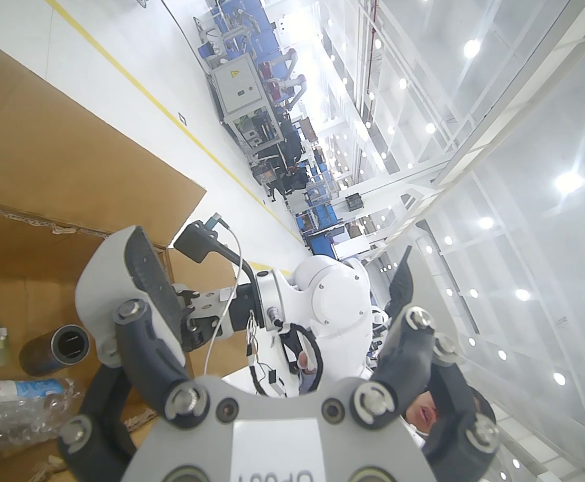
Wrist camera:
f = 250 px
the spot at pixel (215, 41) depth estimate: 4753mm
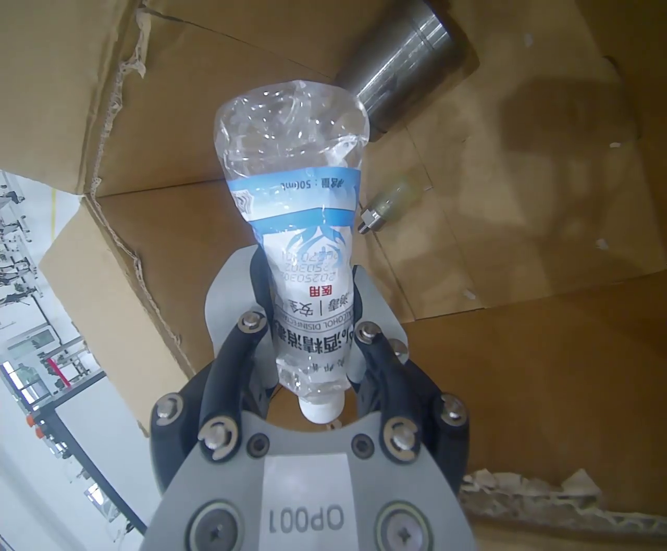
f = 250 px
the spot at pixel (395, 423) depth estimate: 62mm
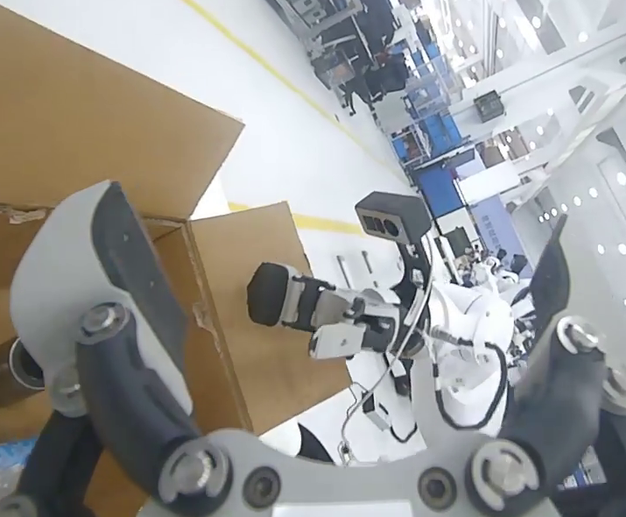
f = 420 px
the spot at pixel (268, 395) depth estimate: 455mm
